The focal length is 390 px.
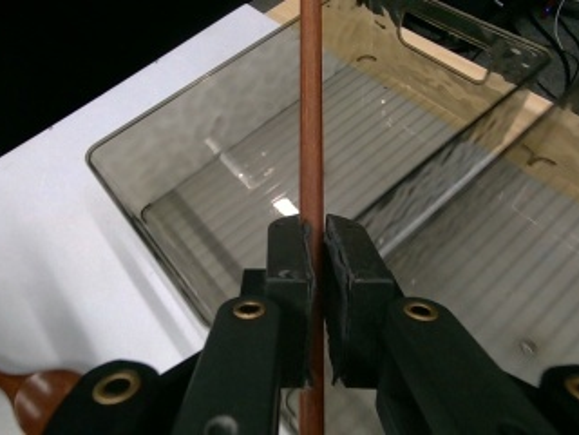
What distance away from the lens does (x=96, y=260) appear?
293 millimetres

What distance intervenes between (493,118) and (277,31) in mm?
160

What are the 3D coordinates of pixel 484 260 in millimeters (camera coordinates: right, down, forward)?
(127, 28, 261)

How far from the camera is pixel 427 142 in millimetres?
313

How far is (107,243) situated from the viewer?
29.9cm

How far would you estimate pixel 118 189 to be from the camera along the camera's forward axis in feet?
0.909

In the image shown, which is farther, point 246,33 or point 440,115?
point 246,33

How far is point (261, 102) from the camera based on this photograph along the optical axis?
32.5 centimetres

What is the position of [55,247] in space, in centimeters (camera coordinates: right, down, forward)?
(-18.6, 2.4, 30.2)

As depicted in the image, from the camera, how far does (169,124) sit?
0.909ft

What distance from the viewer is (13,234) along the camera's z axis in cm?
31.3

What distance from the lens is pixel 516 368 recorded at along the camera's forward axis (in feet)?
0.743

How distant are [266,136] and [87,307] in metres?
0.192

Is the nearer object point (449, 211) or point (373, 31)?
point (449, 211)

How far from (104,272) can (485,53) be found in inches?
12.47

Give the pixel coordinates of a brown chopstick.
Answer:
(310, 109)

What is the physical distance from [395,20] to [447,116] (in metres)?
0.090

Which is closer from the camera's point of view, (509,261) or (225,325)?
(225,325)
